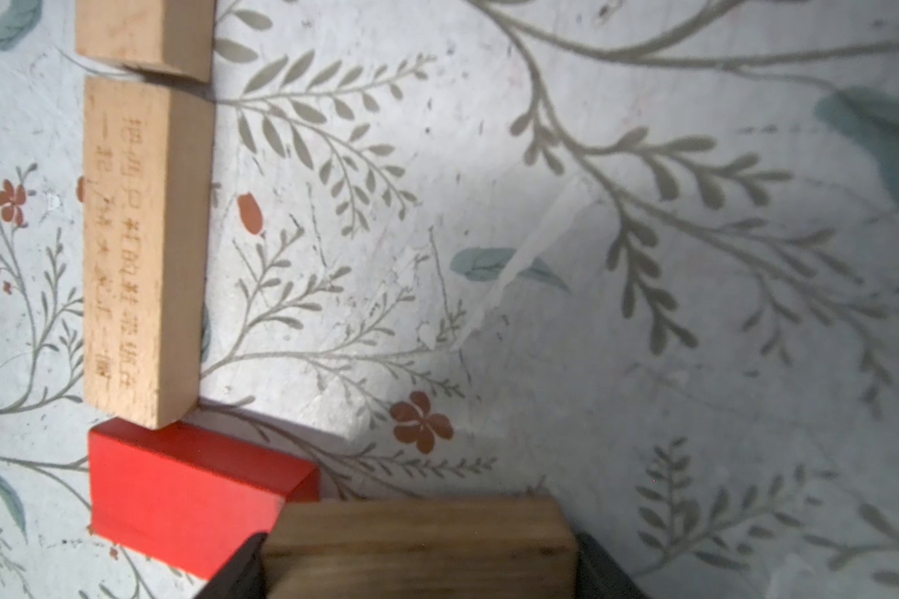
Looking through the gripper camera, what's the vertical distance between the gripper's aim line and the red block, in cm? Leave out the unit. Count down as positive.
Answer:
-0.3
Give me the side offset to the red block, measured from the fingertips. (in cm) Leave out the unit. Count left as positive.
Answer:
5.9
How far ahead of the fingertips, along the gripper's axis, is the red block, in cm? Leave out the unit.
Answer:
1.4
